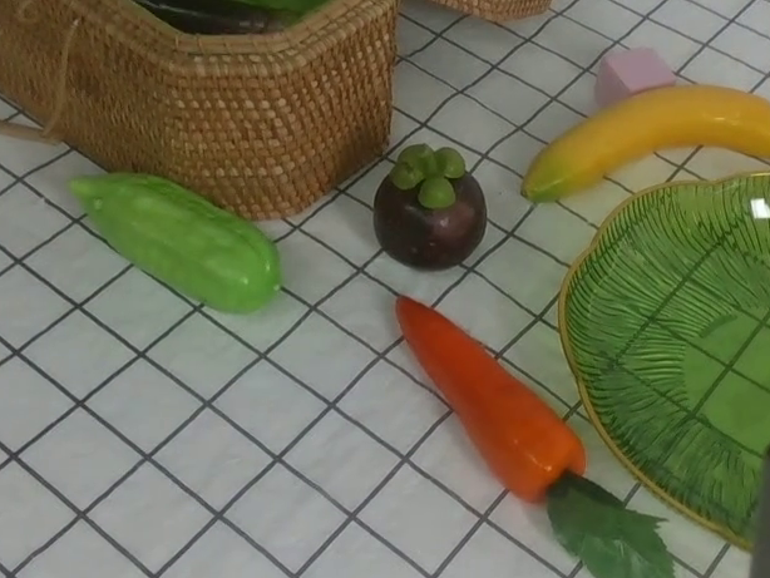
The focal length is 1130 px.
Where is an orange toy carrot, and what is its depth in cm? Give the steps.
Location: (532, 451)
Endpoints: (499, 478), (560, 418)
Span in the image = √((560 − 499)² + (478 − 418)²) = 86 px
Real span ≈ 4.0 cm
Distance from the camera = focal length × real span / span in the image = 1130 × 4.0 / 86 = 52.6 cm
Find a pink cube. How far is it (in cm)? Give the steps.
Location: (632, 69)
Endpoints: (596, 83), (662, 60)
Span in the image = √((662 − 596)² + (83 − 60)²) = 70 px
Real span ≈ 4.4 cm
Distance from the camera = focal length × real span / span in the image = 1130 × 4.4 / 70 = 71.0 cm
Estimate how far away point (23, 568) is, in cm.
51.0
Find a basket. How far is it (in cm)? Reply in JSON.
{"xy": [247, 113], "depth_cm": 59.2}
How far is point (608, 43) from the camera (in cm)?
79.2
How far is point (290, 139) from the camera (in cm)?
61.7
